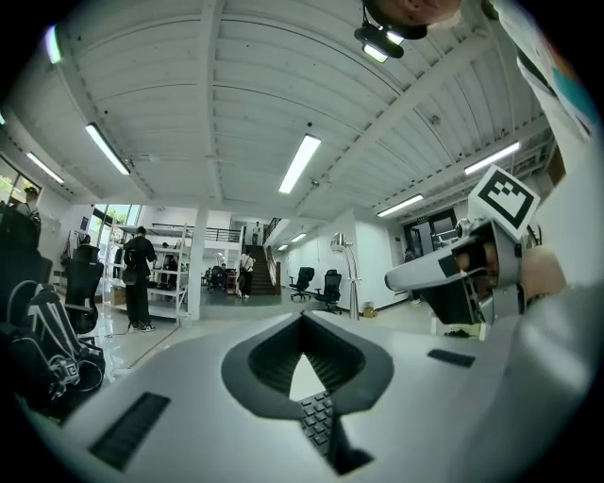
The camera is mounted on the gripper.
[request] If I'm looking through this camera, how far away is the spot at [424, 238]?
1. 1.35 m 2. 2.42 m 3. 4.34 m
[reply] 3
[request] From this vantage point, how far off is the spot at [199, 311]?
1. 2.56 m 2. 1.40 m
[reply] 1
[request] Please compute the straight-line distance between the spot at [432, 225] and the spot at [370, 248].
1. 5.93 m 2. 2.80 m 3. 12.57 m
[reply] 2
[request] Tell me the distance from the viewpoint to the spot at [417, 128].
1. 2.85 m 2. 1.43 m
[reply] 2
